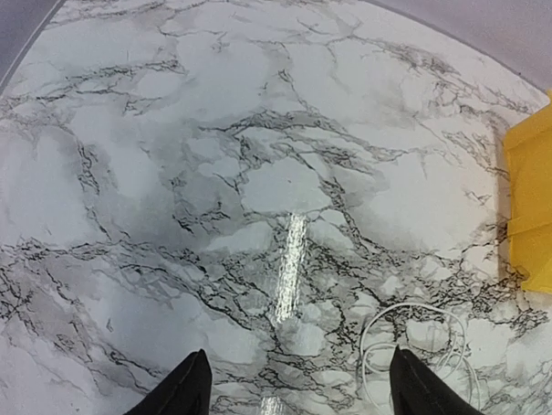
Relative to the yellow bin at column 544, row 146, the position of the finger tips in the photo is lower.
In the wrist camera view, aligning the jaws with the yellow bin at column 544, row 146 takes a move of 217 millimeters right and 50 millimeters up.
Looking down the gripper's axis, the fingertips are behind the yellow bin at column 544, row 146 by 151 millimeters.
